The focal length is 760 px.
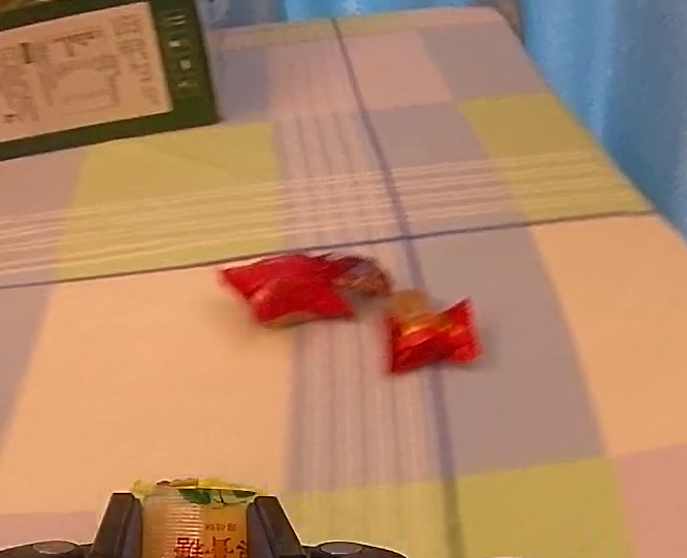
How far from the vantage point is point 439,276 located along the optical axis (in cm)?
43.8

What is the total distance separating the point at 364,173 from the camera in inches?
20.68

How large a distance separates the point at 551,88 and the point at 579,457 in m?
0.374

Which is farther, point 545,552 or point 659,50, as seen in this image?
point 659,50

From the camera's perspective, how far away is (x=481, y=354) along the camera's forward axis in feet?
1.282

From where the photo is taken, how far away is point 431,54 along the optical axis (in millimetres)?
684

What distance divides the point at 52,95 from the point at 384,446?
0.398 meters

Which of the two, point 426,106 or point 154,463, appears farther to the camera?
point 426,106

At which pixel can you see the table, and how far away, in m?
[401,111], 0.594 m

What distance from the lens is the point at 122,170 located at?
1.836 feet

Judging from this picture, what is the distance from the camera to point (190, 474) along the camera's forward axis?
1.122 ft

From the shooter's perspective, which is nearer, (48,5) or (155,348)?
(155,348)

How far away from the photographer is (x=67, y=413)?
1.232ft

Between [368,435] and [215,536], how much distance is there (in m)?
0.232

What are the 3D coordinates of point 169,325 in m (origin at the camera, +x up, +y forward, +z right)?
(-0.026, 0.423, -0.097)

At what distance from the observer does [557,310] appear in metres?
0.411

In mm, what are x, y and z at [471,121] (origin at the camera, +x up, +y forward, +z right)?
(120, 578, 100)

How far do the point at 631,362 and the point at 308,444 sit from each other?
6.71 inches
